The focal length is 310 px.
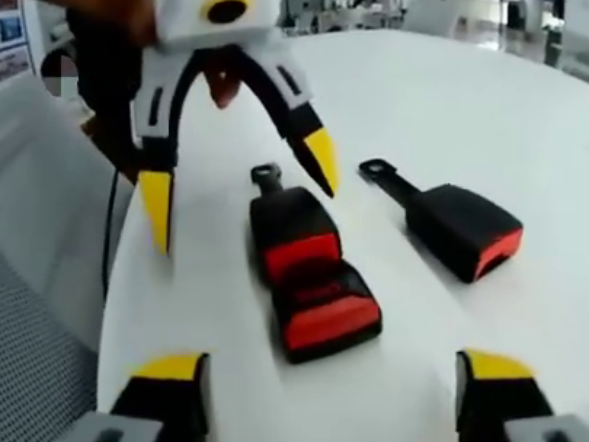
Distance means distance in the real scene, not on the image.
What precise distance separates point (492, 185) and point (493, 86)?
401 millimetres

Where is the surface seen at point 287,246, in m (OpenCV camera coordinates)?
(-0.004, 0.014, 0.168)

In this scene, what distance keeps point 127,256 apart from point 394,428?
226 millimetres

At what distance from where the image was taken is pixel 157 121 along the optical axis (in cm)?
17.3

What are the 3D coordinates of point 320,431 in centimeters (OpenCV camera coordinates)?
(1.0, 9.4, 11.5)

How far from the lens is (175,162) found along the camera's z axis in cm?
18.6

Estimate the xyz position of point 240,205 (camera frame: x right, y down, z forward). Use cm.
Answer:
(-4.6, -1.3, 25.8)

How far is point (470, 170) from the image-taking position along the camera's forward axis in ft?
0.830

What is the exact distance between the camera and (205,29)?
14.6 centimetres

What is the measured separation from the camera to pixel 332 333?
0.432ft

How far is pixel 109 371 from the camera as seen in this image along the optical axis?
0.147 m

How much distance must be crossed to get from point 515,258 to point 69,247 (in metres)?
0.341

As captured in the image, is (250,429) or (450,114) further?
(450,114)

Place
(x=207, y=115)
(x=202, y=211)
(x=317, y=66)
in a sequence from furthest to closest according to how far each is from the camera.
(x=317, y=66) → (x=207, y=115) → (x=202, y=211)

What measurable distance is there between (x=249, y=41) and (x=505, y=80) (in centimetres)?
62.1

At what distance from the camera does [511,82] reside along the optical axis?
50.2cm

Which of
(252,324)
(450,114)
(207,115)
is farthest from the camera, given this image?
(207,115)

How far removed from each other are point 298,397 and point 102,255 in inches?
8.47

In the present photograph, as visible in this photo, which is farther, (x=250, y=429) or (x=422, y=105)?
(x=422, y=105)

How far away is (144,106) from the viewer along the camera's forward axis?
0.170 meters

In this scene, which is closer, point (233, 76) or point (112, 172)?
point (233, 76)

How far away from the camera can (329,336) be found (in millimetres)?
131

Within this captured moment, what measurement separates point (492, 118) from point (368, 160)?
9.16 inches
